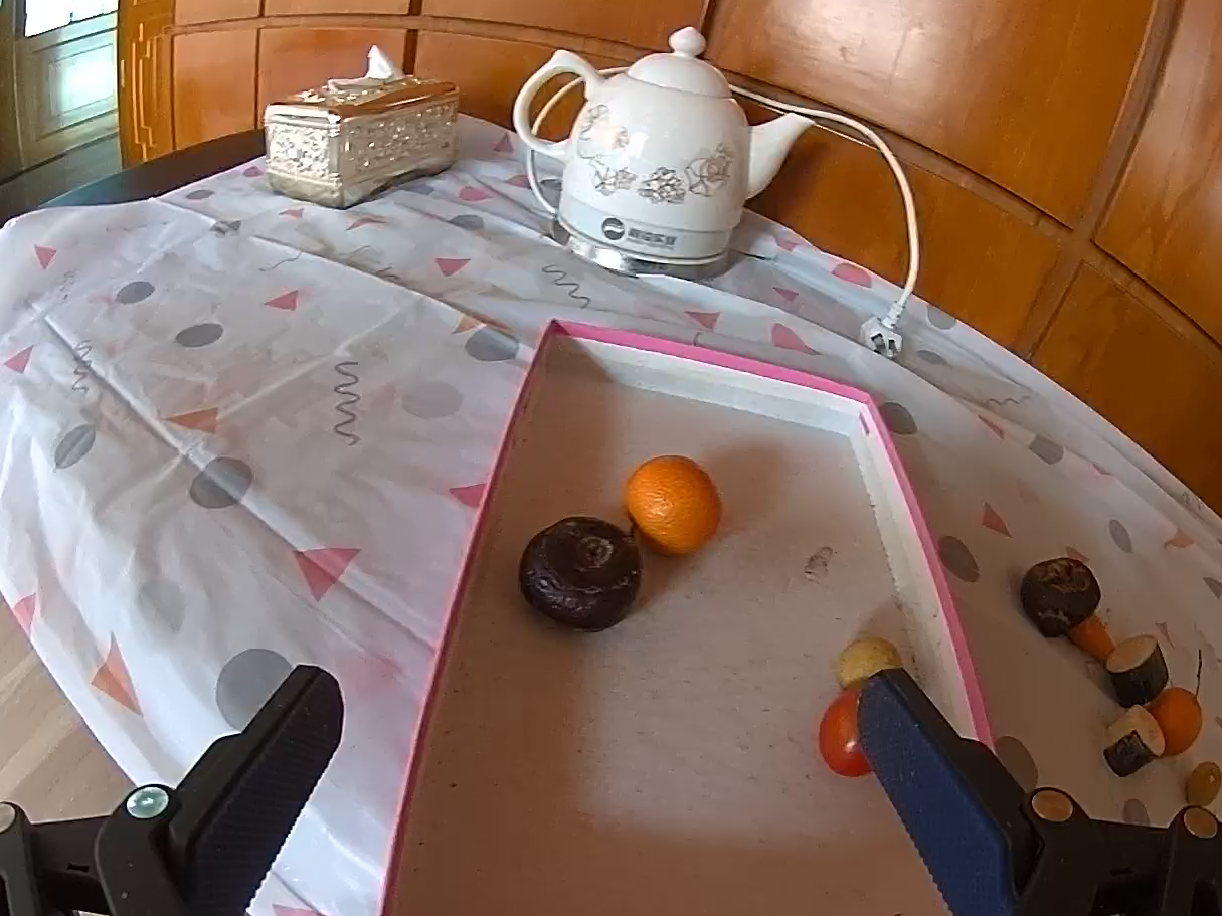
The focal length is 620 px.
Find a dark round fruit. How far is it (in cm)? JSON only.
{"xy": [581, 573], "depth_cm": 20.5}
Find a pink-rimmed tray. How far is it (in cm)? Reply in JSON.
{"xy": [754, 592], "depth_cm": 24.2}
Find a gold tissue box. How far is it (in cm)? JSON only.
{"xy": [363, 136], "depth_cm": 44.5}
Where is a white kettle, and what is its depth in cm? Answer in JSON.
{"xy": [652, 181], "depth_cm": 40.1}
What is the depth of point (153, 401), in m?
0.258
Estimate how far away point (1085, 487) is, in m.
0.359
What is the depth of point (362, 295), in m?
0.360
